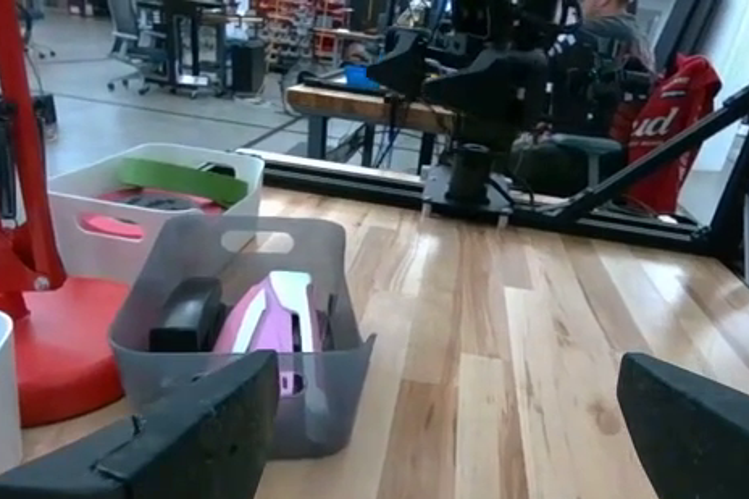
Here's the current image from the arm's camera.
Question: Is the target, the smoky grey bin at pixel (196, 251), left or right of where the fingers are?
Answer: The side of the gripper that the smoky grey bin is on is the left.

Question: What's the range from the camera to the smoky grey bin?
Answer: The range from the camera to the smoky grey bin is 40.8 cm.

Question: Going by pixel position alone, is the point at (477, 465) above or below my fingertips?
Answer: In the shot, the point at (477, 465) is below the fingertips.

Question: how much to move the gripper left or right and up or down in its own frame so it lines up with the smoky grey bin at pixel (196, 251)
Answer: The sideways and vertical offset from the gripper's axis to the smoky grey bin at pixel (196, 251) is 17.8 cm left and 5.1 cm down.

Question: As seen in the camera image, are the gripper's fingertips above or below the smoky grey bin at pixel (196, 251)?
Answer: The gripper's fingertips appear below the smoky grey bin at pixel (196, 251) in the camera image.

